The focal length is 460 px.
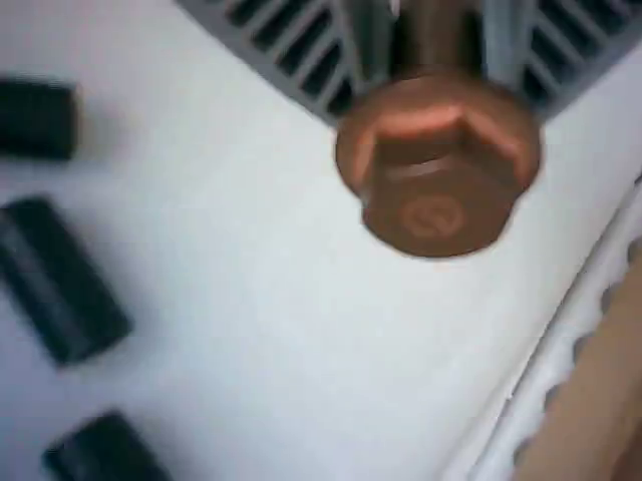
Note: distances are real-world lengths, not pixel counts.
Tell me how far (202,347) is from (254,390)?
1.50 inches

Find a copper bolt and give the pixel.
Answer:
[437, 165]

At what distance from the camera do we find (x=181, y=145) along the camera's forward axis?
23.1 centimetres

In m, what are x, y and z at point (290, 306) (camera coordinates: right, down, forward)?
(-0.010, 0.038, 0.241)

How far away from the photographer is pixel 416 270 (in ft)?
0.744

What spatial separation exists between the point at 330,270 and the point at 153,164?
10.6cm

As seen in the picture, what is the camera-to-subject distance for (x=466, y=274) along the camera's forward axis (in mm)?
224

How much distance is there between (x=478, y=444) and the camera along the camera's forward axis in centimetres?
24.2

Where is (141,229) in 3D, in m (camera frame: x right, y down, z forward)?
(-0.090, -0.003, 0.246)

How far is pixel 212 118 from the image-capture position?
22.5 cm

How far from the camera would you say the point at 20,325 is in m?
0.269

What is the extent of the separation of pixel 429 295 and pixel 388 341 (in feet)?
0.108

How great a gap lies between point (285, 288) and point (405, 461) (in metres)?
0.117

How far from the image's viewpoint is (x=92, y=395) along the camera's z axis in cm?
27.3

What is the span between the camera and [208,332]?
0.252 m
